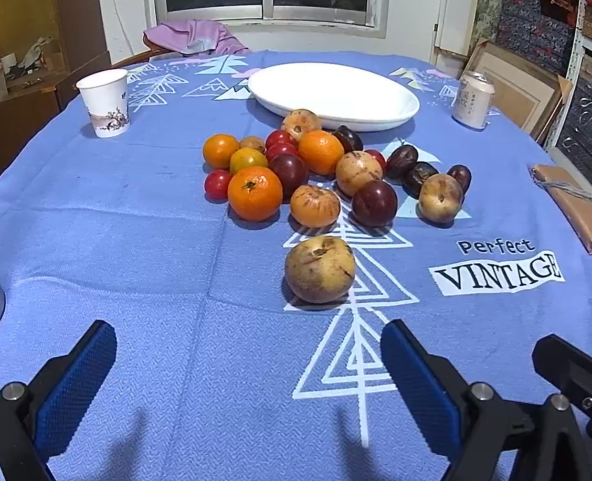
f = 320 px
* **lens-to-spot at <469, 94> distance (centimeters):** 44.1
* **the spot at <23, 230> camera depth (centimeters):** 23.5
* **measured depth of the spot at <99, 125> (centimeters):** 35.9
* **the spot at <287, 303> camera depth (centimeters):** 21.5
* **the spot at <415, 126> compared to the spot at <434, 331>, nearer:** spot at <434, 331>
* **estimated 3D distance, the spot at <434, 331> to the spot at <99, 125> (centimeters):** 44.8
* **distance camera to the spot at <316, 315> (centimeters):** 20.7
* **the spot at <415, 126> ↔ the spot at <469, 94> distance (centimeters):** 12.8
